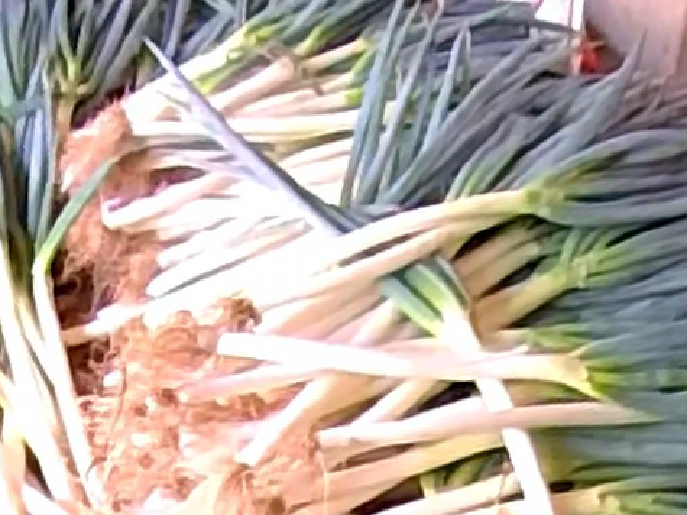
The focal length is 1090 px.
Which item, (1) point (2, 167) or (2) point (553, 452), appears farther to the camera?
(1) point (2, 167)

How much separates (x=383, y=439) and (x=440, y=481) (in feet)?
0.319

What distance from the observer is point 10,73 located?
154.7cm

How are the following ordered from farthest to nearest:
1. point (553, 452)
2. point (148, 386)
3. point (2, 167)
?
1. point (2, 167)
2. point (553, 452)
3. point (148, 386)

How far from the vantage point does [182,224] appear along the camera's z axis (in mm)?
1271

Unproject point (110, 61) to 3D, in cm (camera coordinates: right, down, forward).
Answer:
(-33.7, -28.4, 158.3)

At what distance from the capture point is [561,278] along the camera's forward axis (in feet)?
3.559

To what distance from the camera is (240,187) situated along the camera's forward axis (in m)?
1.217

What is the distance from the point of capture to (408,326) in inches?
39.49

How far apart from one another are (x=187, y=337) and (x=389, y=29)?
2.538 ft

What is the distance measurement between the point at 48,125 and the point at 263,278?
40.0cm

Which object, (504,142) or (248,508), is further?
(504,142)

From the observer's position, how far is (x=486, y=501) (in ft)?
3.163

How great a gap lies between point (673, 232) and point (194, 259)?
0.526 metres

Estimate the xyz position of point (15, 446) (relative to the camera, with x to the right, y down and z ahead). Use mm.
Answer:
(-321, 185, 1074)

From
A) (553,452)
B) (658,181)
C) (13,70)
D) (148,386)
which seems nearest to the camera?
(148,386)

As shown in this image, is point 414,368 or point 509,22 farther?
point 509,22

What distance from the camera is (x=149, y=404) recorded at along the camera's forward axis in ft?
2.974

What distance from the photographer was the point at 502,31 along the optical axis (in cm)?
164.8

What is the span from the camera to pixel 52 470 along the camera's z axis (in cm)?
106.7

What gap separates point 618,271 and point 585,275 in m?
0.048

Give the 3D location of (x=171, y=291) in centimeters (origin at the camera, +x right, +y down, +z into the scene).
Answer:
(-18.7, 3.7, 119.2)

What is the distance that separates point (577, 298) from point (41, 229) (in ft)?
2.076
